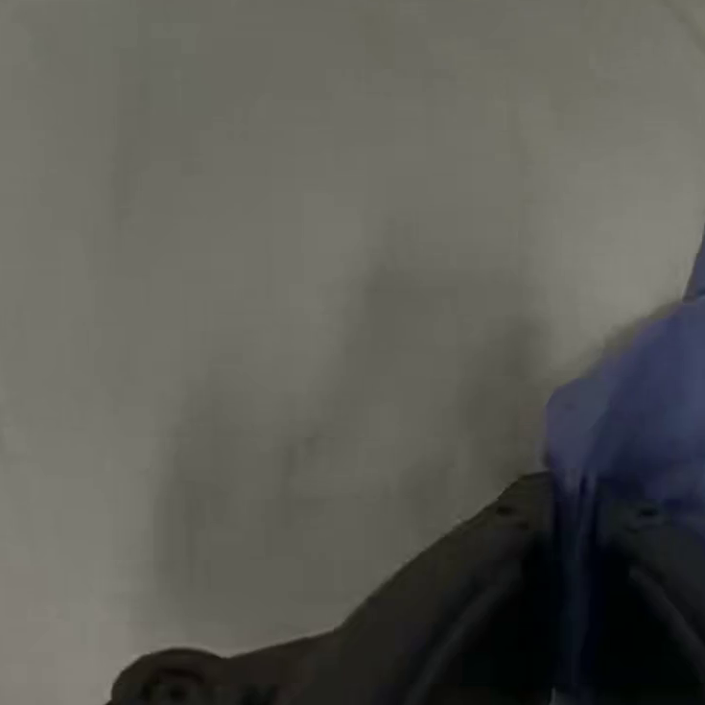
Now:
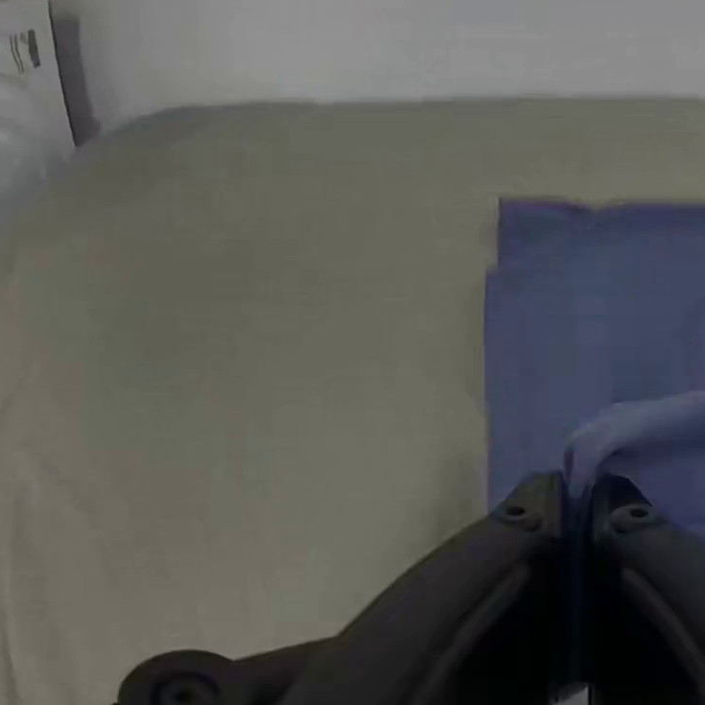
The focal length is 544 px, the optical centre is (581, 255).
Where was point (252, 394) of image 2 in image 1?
[156, 109]
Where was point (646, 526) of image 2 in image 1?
on the gripper
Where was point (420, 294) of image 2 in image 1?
out of view
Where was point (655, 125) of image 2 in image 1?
out of view
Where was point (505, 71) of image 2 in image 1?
out of view
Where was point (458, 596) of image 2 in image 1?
on the gripper
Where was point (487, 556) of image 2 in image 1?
on the gripper
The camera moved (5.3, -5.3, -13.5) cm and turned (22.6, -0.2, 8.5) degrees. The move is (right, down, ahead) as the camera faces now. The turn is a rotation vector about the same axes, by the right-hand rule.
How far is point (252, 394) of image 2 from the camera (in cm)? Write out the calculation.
In image 1: (156, 109)
Lens distortion: too large to triangulate
Estimated depth ≈ 28.4 cm
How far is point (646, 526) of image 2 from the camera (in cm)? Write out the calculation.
In image 1: it moves with the camera, so can't triangulate
Estimated depth ≈ 8.5 cm
